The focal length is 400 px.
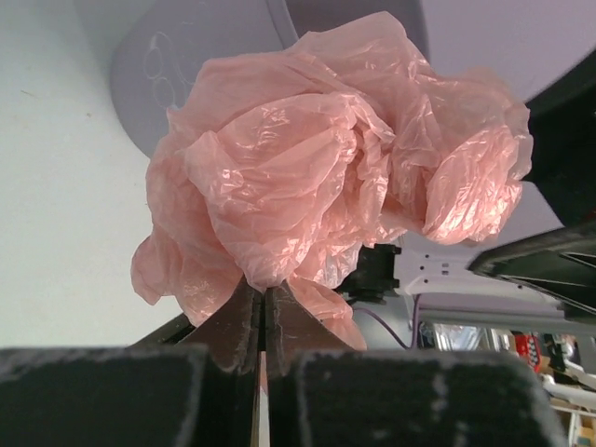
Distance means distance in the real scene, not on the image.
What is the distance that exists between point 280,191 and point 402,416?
0.311 ft

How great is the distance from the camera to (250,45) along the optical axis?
0.28 meters

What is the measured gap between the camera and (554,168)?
0.821 feet

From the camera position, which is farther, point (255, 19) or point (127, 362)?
point (255, 19)

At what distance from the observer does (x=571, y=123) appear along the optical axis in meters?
0.23

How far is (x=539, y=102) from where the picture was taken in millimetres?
227

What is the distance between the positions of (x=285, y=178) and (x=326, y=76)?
4.0cm

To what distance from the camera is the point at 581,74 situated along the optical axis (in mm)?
222

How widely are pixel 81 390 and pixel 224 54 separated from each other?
0.30 m

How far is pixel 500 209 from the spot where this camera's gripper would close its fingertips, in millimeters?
89

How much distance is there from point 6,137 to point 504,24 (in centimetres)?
73.7

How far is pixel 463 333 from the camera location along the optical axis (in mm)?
1135

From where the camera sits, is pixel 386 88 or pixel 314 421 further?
pixel 386 88

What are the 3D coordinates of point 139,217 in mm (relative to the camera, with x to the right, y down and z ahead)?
(-182, -7, 445)

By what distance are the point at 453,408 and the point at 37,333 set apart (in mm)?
422

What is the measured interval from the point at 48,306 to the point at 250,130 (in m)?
0.35

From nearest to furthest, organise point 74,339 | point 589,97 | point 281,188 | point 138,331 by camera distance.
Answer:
point 281,188
point 589,97
point 74,339
point 138,331

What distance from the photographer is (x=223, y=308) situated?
99 mm

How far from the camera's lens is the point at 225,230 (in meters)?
0.12

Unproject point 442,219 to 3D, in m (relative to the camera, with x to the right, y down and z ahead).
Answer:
(0.050, -0.001, 0.142)

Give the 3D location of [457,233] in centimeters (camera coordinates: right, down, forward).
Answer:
(5.7, 0.3, 14.7)

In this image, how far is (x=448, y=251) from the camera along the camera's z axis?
22.05 inches

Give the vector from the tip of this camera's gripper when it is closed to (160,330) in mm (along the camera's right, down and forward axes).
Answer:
(-143, 102, 292)

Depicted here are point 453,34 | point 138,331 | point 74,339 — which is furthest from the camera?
point 453,34

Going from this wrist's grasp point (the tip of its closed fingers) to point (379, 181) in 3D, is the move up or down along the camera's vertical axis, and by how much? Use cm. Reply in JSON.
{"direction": "up", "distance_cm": 3.3}

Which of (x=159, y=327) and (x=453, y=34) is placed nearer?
(x=159, y=327)

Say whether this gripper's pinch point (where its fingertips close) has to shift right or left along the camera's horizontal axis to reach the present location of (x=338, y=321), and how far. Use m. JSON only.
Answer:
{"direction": "right", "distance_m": 0.027}
